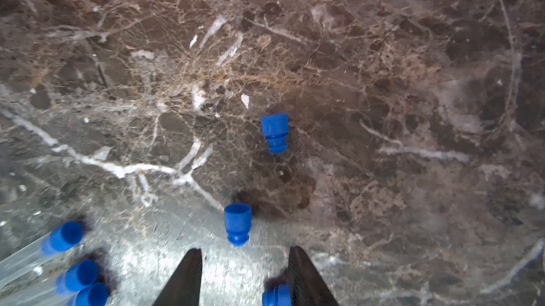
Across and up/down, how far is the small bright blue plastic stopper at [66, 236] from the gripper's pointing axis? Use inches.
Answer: 4.4 inches left and 1.3 inches down
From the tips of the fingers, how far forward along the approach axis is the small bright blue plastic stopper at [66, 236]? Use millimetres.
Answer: around 37 millimetres
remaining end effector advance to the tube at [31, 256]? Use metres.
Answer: around 0.037 metres
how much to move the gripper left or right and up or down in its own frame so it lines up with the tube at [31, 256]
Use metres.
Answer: 0.144 metres left and 0.052 metres down
